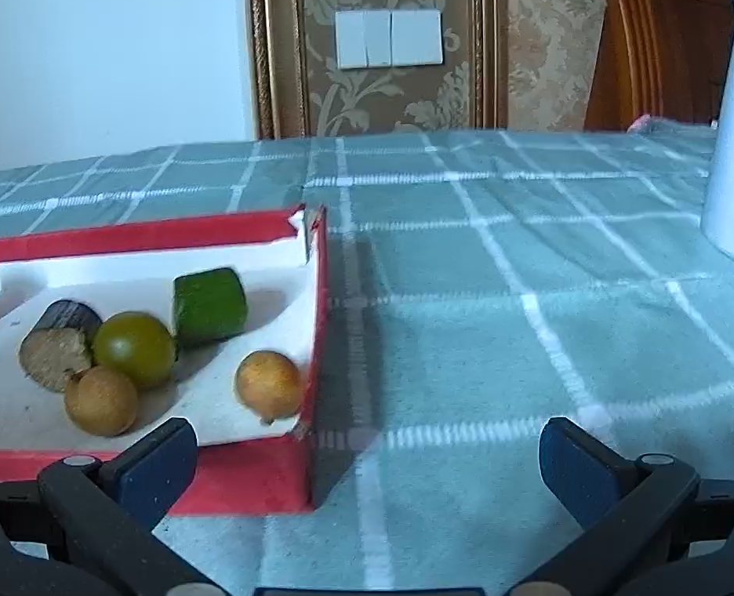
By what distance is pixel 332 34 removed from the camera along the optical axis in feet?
2.640

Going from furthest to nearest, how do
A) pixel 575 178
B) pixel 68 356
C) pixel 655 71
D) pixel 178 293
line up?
pixel 655 71 > pixel 575 178 > pixel 178 293 > pixel 68 356

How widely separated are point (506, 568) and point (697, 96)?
3.703ft

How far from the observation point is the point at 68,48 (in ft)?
2.490

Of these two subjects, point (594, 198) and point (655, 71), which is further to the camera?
point (655, 71)

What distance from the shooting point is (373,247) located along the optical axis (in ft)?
1.198

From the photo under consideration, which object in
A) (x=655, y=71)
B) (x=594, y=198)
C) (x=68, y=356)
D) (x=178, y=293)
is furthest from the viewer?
(x=655, y=71)

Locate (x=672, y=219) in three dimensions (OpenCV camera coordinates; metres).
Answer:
(0.230, -0.059, 0.399)

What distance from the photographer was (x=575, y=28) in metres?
0.982

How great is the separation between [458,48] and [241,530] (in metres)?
0.870

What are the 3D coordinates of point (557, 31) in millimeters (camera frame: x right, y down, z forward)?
(353, -493, 973)

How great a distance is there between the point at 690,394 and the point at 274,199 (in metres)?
0.333

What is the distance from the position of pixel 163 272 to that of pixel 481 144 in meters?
0.375

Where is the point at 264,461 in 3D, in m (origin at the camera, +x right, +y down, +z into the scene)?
(-0.029, 0.047, 0.164)

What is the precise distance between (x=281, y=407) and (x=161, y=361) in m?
0.057

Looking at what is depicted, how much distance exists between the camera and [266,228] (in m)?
0.327

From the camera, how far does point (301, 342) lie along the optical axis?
26.4 centimetres

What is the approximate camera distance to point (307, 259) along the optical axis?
331mm

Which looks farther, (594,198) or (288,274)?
(594,198)

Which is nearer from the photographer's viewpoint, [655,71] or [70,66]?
[70,66]

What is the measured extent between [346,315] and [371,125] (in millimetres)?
656

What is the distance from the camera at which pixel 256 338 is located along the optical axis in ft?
0.882

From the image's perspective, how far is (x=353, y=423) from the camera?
0.726 ft
